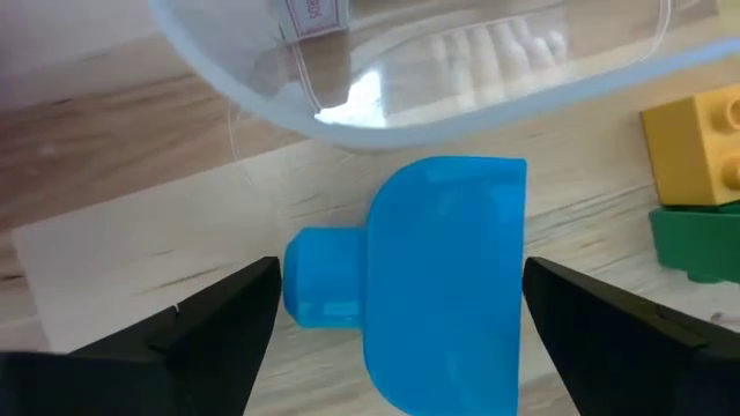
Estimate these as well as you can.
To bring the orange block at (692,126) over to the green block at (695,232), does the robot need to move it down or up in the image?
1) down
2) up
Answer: 1
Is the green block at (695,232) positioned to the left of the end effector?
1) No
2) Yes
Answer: 1
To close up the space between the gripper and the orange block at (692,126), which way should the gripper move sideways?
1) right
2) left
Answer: 1
